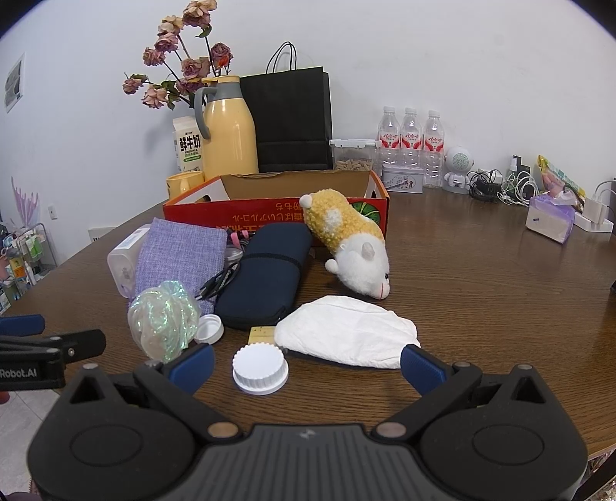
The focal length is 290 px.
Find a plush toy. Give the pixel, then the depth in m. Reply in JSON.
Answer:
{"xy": [352, 247], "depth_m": 0.271}

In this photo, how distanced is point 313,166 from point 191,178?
31.2 centimetres

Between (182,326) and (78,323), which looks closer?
(182,326)

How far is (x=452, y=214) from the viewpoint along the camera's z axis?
0.52 m

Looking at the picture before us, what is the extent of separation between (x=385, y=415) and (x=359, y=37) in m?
0.88

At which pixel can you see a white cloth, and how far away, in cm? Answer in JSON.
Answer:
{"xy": [347, 337], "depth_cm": 21.7}

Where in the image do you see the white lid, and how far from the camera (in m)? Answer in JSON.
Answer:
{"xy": [260, 369], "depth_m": 0.191}

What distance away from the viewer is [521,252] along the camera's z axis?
36.7 centimetres

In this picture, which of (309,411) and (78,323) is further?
(78,323)

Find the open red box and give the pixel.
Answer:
(275, 218)

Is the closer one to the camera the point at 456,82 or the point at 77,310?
the point at 77,310

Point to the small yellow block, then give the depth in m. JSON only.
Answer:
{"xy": [262, 334], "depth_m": 0.226}

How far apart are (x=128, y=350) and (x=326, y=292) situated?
0.679 feet

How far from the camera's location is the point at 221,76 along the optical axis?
1.718 ft

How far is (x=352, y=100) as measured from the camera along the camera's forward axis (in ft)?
2.27

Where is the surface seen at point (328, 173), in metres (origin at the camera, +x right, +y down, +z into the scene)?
(0.041, -0.211, 0.548)

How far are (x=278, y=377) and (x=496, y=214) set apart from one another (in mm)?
605

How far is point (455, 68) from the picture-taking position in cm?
56.7

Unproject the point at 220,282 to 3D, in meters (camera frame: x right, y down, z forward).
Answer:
(-0.086, 0.004, 0.270)

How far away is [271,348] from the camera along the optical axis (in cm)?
20.8

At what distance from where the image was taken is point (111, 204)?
1.05 m

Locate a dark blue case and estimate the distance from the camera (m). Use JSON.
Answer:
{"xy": [266, 274], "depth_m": 0.262}

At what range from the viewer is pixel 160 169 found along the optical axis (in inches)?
36.13
